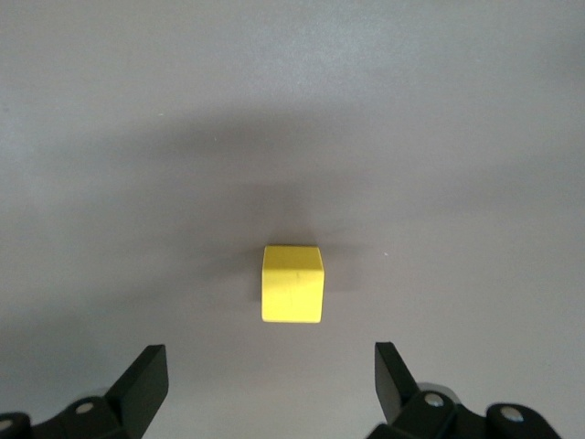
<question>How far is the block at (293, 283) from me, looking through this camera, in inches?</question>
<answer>11.5 inches</answer>
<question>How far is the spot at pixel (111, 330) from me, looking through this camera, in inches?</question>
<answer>14.1 inches</answer>
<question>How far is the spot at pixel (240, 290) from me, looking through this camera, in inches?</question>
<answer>13.6 inches</answer>
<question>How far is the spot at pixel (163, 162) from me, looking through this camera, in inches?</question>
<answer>11.8 inches</answer>
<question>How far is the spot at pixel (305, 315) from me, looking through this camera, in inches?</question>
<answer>11.9 inches</answer>
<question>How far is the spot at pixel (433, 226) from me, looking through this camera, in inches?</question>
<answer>12.8 inches</answer>
